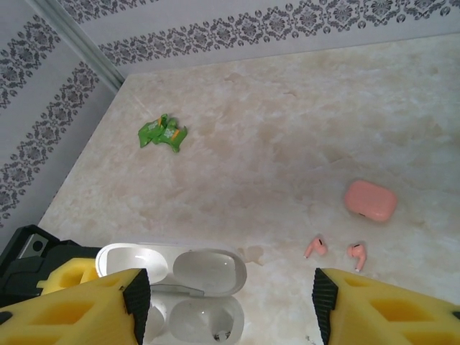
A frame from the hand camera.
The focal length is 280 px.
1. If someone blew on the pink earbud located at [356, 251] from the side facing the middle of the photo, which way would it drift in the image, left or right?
Right.
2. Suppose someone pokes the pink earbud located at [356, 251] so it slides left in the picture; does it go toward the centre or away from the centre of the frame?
Toward the centre.
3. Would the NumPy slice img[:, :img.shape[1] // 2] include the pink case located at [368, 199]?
No.
